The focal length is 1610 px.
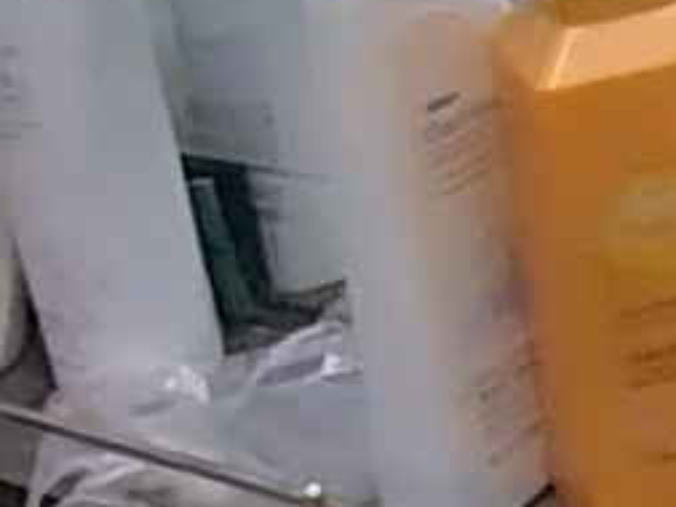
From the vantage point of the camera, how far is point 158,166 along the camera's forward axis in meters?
0.607

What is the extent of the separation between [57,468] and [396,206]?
0.179m

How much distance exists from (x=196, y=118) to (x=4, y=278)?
0.102 metres

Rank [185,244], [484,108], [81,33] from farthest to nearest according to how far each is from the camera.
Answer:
[185,244]
[81,33]
[484,108]

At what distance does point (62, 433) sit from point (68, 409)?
0.80 inches

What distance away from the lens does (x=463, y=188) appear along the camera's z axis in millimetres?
472

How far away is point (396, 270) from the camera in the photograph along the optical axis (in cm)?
47.9

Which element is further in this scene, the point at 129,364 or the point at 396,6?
the point at 129,364

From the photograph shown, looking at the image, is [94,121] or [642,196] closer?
[642,196]

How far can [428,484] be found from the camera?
1.655 feet

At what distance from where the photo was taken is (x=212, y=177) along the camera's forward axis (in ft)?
2.091

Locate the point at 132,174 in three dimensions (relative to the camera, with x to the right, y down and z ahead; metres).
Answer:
(-0.074, -0.029, 0.596)

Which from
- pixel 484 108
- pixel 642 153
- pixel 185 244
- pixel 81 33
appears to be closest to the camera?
pixel 642 153

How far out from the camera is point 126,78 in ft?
1.908

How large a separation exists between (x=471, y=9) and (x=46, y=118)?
7.11 inches

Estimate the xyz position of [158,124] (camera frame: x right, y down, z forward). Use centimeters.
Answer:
(-6.5, -4.8, 60.0)

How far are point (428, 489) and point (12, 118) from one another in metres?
0.205

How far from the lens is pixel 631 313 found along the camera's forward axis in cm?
43.9

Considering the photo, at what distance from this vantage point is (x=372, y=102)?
1.474 ft

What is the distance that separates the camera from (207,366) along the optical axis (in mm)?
628

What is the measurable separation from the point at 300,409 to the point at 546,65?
0.240 metres

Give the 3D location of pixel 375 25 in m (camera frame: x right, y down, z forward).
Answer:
(0.010, -0.063, 0.439)

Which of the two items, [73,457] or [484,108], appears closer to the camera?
[484,108]
